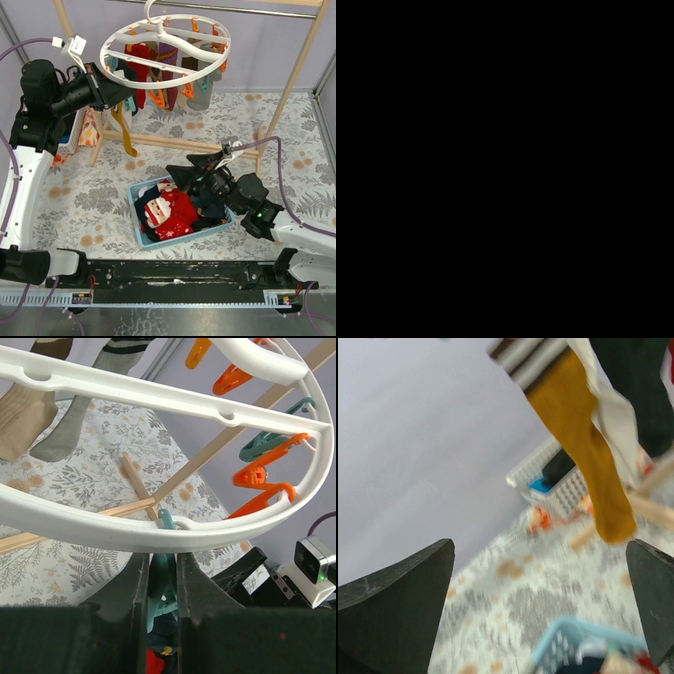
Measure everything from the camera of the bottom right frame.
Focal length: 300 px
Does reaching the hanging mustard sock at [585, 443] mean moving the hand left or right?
right
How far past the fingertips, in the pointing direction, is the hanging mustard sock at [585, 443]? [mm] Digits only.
183
